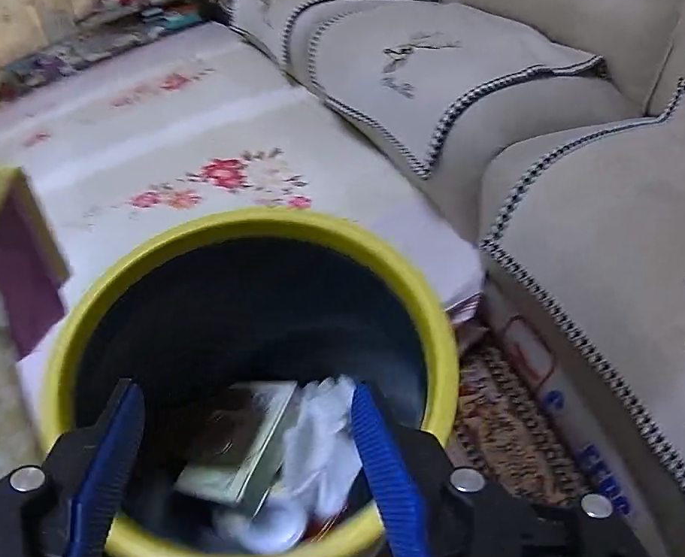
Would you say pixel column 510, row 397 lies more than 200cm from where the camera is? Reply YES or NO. NO
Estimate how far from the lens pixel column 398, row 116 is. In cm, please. 92.2cm
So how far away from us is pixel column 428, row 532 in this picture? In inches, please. 2.7in
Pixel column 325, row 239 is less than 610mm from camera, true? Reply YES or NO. YES
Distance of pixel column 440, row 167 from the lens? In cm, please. 85.8cm
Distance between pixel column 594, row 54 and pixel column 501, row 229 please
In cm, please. 64.5cm
